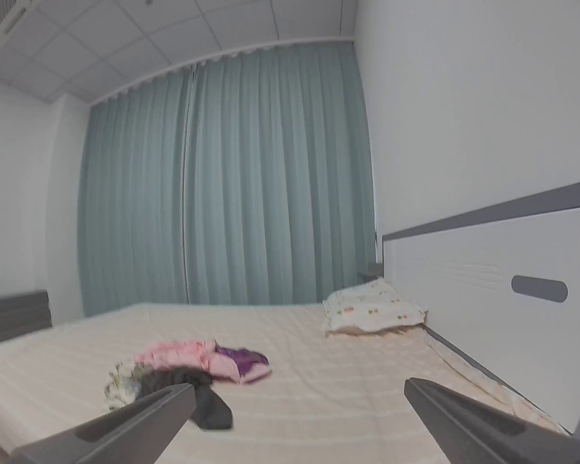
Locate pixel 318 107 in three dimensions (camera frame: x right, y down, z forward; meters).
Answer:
(0.255, -1.139, 2.014)

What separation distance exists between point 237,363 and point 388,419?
0.430 meters

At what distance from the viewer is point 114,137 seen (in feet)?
7.532

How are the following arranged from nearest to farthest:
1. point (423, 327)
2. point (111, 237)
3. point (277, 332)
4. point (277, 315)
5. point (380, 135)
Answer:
point (423, 327), point (277, 332), point (277, 315), point (380, 135), point (111, 237)

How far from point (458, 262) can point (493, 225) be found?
0.205m

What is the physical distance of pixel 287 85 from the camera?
6.796 ft

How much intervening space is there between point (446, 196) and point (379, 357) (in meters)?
0.605

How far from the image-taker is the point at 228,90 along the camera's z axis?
2143mm

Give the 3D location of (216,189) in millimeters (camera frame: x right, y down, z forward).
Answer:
(-657, -395, 2049)

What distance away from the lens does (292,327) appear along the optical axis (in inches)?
39.99

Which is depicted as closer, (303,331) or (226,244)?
(303,331)

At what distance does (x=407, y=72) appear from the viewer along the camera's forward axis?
3.179 ft

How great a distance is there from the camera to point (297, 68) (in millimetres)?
2081

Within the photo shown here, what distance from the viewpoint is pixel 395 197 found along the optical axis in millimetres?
1347

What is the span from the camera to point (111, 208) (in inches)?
87.03

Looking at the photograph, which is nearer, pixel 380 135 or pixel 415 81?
pixel 415 81

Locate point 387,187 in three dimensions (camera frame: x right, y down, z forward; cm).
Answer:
(65.6, -31.8, 150.8)

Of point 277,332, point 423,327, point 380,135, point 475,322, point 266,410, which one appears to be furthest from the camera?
point 380,135

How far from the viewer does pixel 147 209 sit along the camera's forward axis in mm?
2137

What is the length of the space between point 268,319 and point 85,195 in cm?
280.8

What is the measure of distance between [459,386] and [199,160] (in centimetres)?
236.8

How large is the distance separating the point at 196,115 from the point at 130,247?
1.502 m
